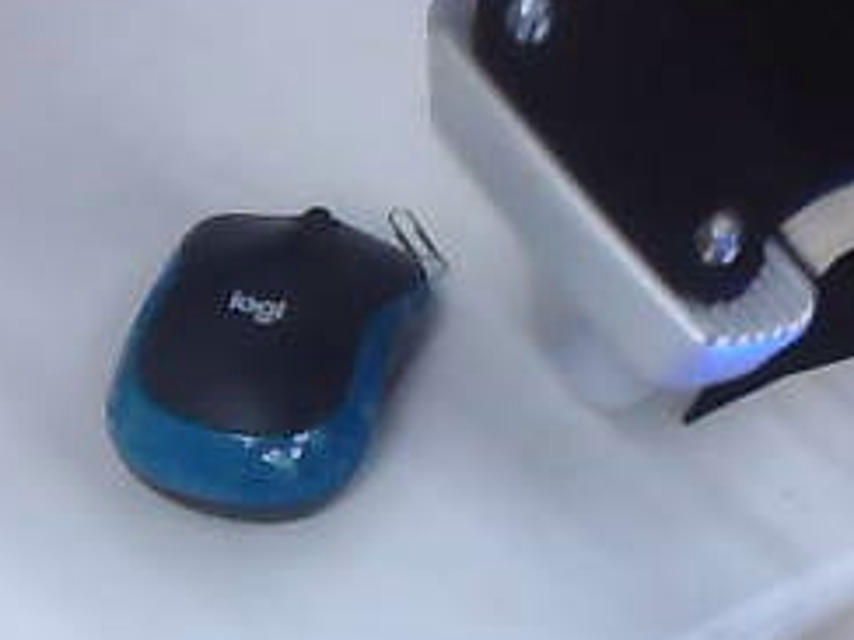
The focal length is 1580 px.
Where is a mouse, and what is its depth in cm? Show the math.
Position in the image: (278, 323)
Opposite edges: (141, 304), (379, 414)
Apparent span = sqrt((379 - 141)**2 + (414 - 304)**2) = 262 px
True span ~ 5.6 cm
Distance = focal length * true span / apparent span = 1580 * 5.6 / 262 = 33.8 cm
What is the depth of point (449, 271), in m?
0.415
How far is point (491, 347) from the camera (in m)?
0.398
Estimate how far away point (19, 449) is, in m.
0.347
